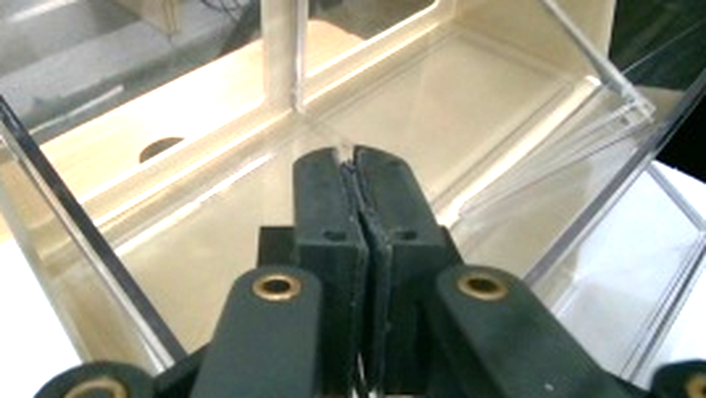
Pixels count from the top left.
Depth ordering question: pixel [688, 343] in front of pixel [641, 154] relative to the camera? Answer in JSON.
{"result": false}

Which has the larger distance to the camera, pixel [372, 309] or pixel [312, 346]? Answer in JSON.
{"result": "pixel [372, 309]"}

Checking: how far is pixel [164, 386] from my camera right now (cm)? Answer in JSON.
{"result_cm": 6.3}

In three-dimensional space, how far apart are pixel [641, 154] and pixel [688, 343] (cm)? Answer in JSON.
{"result_cm": 25.6}

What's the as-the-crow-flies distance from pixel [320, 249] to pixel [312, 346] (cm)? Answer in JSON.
{"result_cm": 1.8}

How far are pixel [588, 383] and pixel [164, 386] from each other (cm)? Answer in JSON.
{"result_cm": 4.4}

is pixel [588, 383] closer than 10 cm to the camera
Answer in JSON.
{"result": true}

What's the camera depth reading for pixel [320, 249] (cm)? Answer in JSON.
{"result_cm": 7.9}

